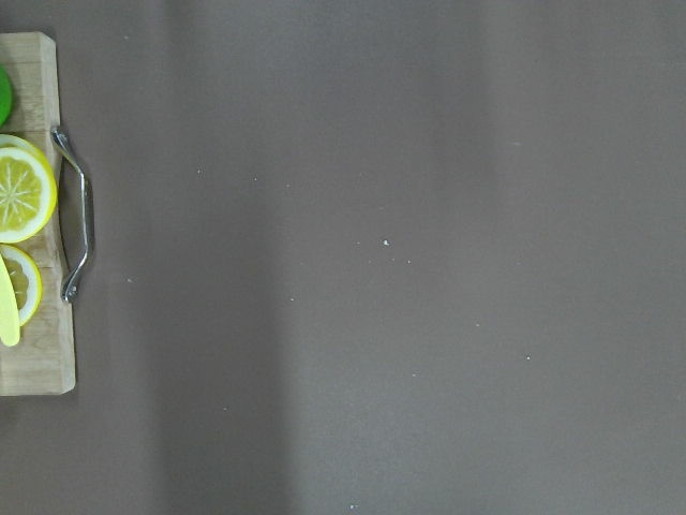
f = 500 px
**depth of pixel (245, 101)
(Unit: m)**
0.333 m

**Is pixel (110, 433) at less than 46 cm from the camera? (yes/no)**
yes

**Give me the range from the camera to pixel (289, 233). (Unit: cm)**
33.5 cm

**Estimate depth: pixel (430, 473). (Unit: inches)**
13.3 in

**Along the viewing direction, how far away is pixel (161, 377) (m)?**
0.341 m

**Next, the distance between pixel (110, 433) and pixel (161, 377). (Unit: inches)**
2.1 in

